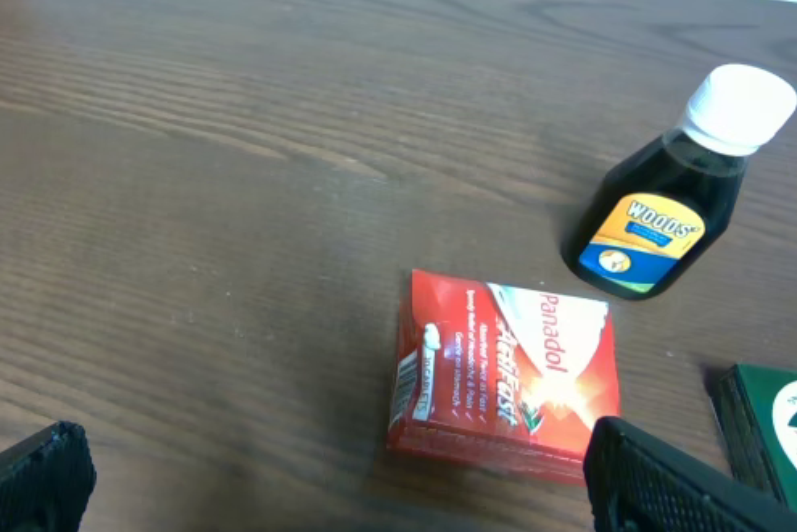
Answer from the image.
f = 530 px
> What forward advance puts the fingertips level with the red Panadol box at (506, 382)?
84 millimeters
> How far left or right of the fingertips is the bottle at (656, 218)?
Right: 142 millimeters
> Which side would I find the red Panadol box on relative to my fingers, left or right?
Right
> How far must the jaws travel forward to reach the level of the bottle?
137 millimeters
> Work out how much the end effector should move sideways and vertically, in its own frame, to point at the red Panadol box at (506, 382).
Right: 68 millimeters, down: 54 millimeters
